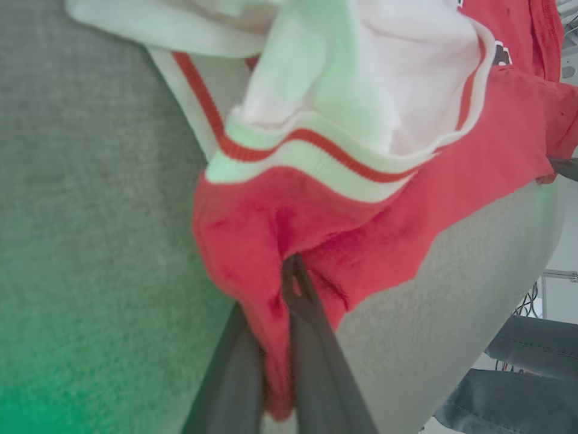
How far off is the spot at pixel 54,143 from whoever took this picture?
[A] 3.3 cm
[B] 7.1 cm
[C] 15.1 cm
[B] 7.1 cm
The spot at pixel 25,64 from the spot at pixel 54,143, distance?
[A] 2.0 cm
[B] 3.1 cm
[A] 2.0 cm
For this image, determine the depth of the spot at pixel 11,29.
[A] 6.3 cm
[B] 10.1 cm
[A] 6.3 cm
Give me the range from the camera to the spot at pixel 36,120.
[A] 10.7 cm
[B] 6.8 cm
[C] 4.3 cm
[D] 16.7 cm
[B] 6.8 cm
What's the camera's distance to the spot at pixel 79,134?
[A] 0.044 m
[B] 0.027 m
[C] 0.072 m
[C] 0.072 m
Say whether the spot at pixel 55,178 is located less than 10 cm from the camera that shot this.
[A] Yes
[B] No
[A] Yes
